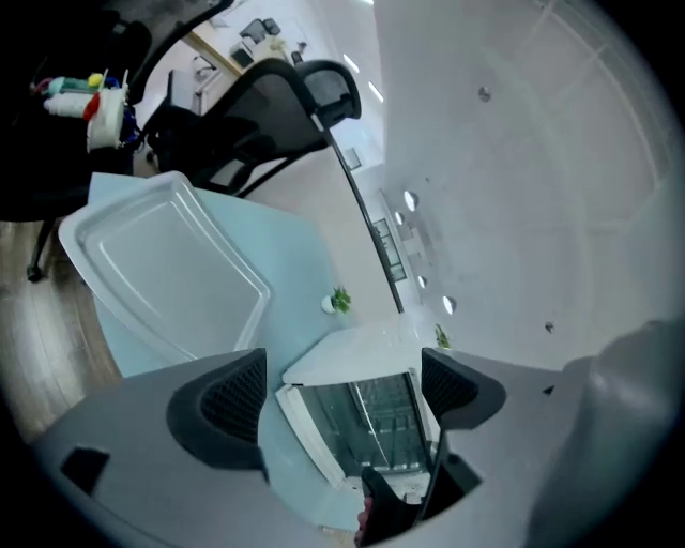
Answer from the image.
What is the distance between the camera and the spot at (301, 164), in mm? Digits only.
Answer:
788
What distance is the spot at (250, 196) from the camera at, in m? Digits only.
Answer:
0.888
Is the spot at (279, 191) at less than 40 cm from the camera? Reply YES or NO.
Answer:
NO
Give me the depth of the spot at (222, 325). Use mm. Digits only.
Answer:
214
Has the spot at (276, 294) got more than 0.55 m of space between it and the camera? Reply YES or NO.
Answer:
NO
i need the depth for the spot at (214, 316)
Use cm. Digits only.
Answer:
20.9
